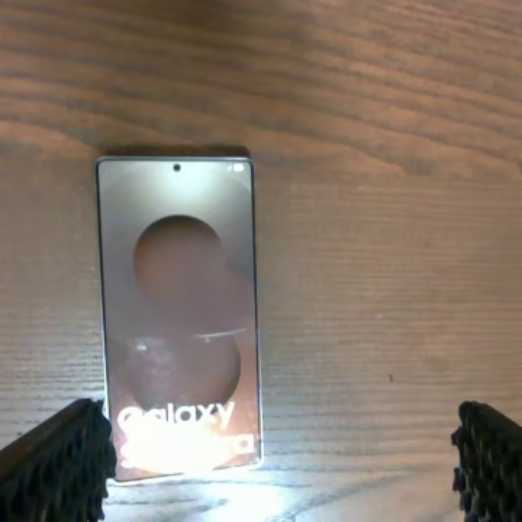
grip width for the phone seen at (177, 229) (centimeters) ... 7.4
